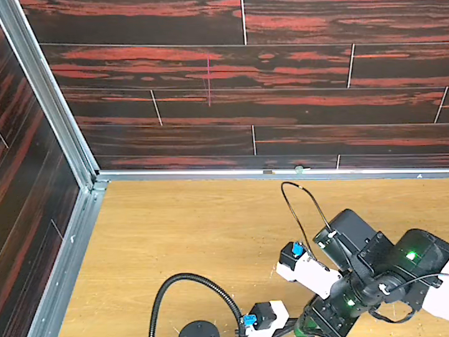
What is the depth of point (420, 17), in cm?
90.9
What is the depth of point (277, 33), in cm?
92.3
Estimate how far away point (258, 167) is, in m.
1.252
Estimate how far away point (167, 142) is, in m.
1.177
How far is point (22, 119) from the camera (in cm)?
97.1
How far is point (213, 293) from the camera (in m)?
0.643
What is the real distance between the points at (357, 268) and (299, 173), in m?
0.731
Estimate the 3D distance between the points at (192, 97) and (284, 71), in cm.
22.5
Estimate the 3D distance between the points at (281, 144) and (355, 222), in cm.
64.4
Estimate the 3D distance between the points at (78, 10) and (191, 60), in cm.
23.3
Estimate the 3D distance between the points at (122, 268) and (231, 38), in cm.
55.9
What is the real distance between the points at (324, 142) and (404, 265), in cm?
71.8
